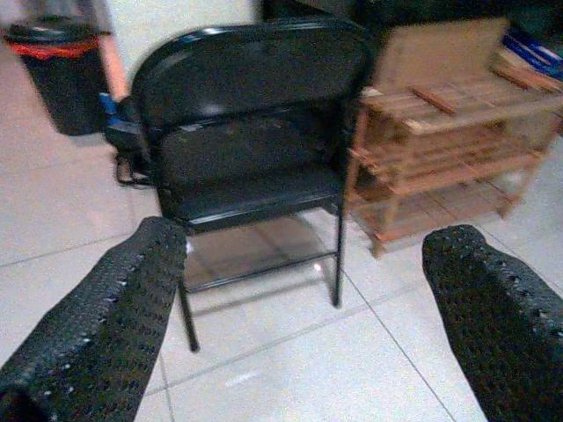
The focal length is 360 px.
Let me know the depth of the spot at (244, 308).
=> About 0.963m.
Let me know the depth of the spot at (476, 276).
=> About 0.077m.
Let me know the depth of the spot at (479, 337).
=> About 0.075m.
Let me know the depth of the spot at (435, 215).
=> About 1.220m.
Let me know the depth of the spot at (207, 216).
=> About 0.713m.
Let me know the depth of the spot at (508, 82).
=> About 1.023m.
